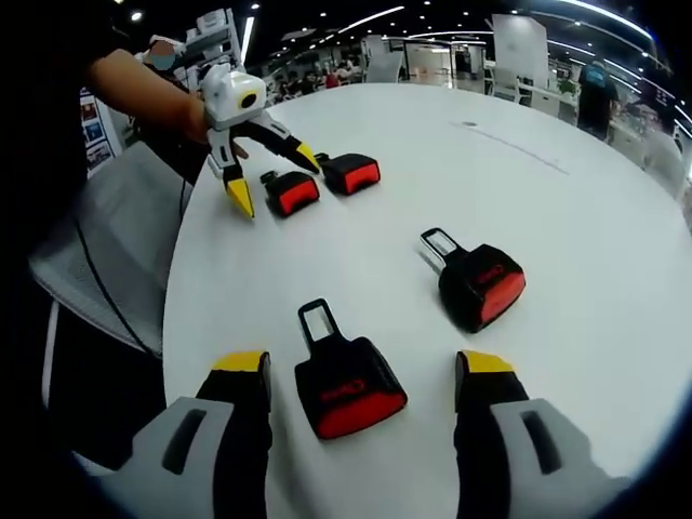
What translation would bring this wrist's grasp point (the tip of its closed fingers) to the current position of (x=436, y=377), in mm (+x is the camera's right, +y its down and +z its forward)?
(46, 13, -8)

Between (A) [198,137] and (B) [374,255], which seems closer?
(B) [374,255]

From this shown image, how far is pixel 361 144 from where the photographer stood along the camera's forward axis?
15.33 inches

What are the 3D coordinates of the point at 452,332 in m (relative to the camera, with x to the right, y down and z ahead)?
(0.066, 0.052, 0.135)

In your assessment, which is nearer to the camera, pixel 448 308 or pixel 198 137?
pixel 448 308

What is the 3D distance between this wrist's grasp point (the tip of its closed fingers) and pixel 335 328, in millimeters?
32

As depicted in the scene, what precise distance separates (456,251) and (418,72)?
21.130ft

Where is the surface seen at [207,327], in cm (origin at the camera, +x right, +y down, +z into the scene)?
(-13.4, 6.7, 17.1)

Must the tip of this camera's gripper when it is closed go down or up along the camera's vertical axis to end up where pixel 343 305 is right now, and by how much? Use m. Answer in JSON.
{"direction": "up", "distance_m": 0.024}

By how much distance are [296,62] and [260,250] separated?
6831 mm

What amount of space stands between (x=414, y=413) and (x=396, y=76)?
1785 millimetres

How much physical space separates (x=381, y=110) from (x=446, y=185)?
19.47 inches

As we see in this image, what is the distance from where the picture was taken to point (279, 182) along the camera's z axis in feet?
0.854

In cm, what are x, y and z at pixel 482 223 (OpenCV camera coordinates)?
(12.7, -3.0, 19.8)

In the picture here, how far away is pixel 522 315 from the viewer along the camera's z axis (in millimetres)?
128

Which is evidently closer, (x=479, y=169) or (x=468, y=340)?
(x=468, y=340)

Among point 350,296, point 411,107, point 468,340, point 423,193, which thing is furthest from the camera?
point 411,107

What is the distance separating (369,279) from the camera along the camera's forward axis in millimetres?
179

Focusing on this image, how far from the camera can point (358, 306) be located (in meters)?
0.163

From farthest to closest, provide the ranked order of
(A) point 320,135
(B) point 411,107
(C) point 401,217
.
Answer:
(B) point 411,107 → (A) point 320,135 → (C) point 401,217

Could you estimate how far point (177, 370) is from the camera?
141 mm

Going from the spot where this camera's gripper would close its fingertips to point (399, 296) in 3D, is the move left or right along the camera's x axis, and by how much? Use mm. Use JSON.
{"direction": "right", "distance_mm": 30}

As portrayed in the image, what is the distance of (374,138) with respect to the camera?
40.3 cm

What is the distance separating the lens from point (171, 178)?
389mm

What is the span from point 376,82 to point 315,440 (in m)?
1.975

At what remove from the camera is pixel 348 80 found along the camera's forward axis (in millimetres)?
4316

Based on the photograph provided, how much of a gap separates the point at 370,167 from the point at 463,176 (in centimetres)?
12.3
